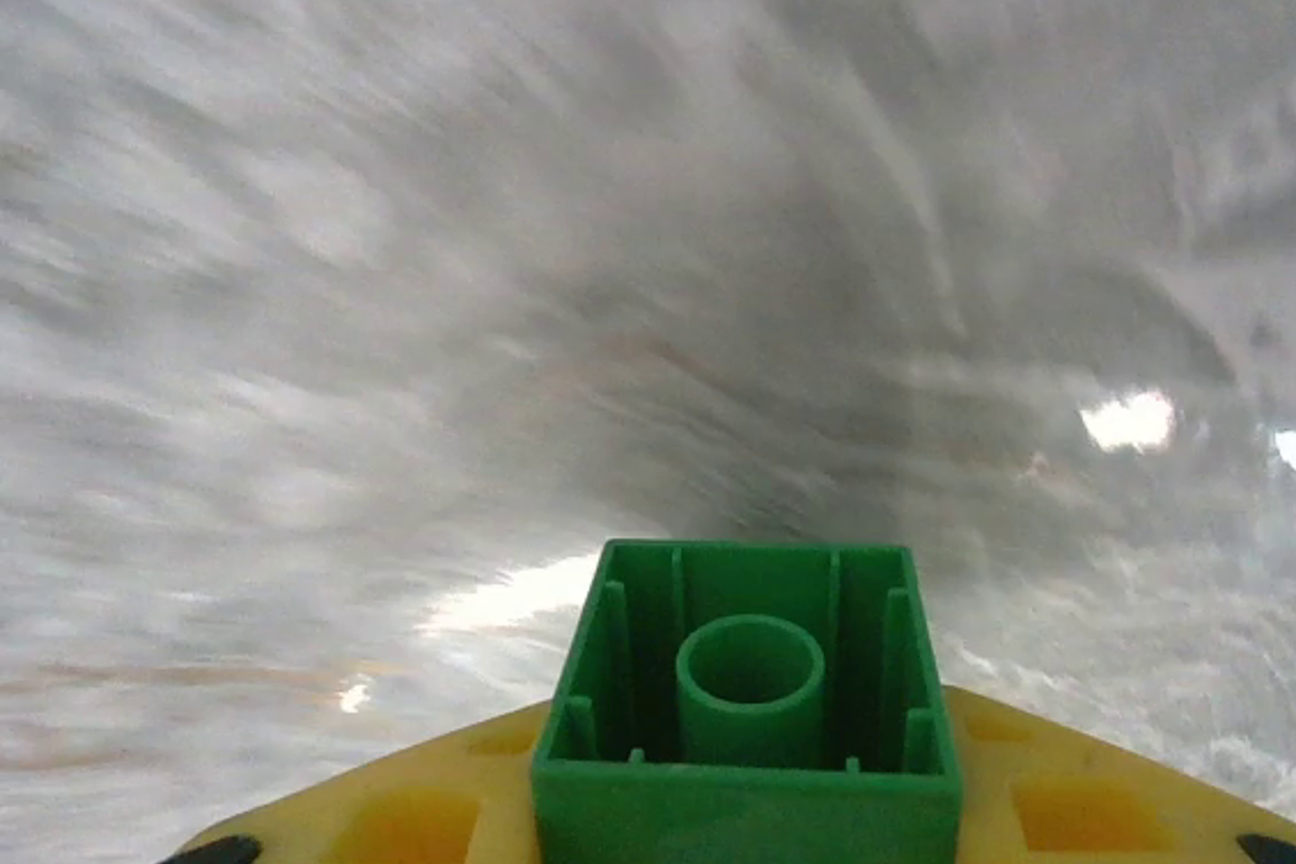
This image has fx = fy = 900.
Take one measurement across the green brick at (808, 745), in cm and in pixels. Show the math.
True span ≈ 3.2 cm
Opposite edges: (540, 745), (953, 745)
Span in the image = 953 - 540 = 413 px
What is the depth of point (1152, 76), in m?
0.086
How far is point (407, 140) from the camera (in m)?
0.095
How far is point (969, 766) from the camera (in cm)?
7.4
